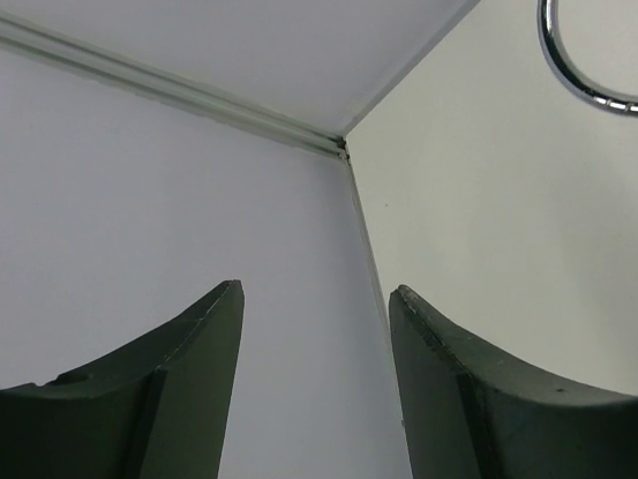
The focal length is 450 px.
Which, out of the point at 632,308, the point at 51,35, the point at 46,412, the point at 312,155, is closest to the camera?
the point at 46,412

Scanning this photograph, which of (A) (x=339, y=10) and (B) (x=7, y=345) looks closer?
(B) (x=7, y=345)

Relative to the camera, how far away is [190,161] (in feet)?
1.95

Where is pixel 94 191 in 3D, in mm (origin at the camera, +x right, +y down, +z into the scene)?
(-251, -54, 496)

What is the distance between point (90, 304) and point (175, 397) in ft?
1.35

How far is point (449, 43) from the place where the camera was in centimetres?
57.6

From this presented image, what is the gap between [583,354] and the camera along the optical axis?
38.5 cm

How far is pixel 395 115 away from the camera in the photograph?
0.64 metres

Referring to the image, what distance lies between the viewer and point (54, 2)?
0.51 metres

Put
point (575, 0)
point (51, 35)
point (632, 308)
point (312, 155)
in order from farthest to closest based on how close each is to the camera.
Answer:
point (312, 155), point (51, 35), point (575, 0), point (632, 308)

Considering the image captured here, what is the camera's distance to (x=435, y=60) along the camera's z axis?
1.944 feet

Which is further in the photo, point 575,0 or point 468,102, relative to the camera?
point 468,102

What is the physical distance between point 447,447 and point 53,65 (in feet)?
2.05

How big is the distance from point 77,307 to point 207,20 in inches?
14.71

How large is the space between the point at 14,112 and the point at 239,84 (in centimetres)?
28.7

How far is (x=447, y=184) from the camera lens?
0.54 metres

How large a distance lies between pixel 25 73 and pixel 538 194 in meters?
0.58

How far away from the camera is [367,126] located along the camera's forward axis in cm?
68.8

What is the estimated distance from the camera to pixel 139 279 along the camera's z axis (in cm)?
48.0

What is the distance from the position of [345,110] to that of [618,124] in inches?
16.07

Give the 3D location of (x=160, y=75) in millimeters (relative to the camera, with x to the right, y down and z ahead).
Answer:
(-214, -222, 603)

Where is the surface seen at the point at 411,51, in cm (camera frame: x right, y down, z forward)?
(13.0, -26.5, 63.3)
